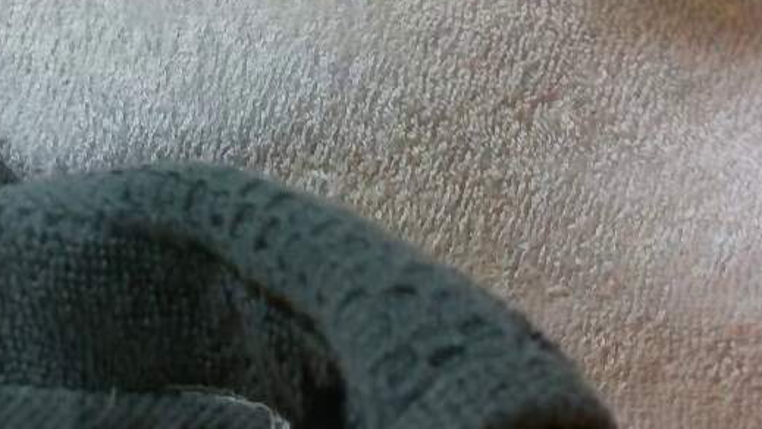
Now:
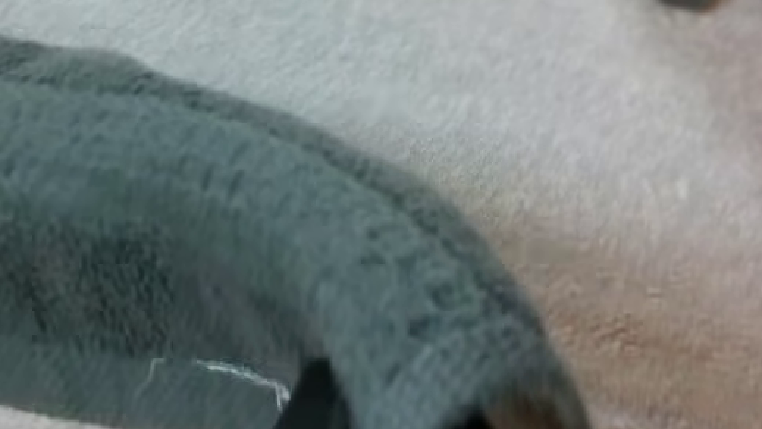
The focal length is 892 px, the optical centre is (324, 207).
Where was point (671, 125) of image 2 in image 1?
out of view
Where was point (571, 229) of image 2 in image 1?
[412, 209]
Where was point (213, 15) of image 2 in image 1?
out of view
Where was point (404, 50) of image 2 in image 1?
out of view
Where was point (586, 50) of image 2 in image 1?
out of view
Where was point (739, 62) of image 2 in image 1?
out of view
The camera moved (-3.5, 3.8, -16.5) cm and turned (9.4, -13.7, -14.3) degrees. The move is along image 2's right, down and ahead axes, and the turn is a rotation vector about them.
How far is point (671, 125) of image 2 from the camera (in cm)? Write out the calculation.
Same point in image 1: out of view, so can't triangulate
Depth by eye ≈ 37.6 cm
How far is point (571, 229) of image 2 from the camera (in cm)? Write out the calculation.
Same point in image 1: (412, 209)
Lens distortion: small
Corrected for the turn = (412, 209) rotated by (-9.4, 13.7, 14.3) degrees = (616, 411)
Shift in y = 411 - 229 = 182 px
Pixels from centre = 411 - 207 = 204 px
Depth = (focal length · move down - pixels from centre · move ahead) / shift = (892 · 3.8 - 204 · (-16.5)) / 182 = (3389.6 - (-3366)) / 182 = 6755.6 / 182 = 37.1 cm
